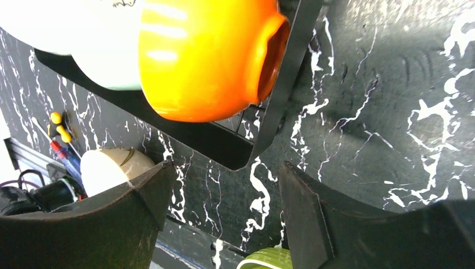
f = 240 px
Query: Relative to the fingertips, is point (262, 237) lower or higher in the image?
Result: lower
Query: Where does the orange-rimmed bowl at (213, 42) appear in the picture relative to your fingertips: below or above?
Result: above
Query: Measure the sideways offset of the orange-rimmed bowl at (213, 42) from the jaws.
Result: 0.4 centimetres to the left
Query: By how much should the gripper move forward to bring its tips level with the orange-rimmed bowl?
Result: 3.0 centimetres
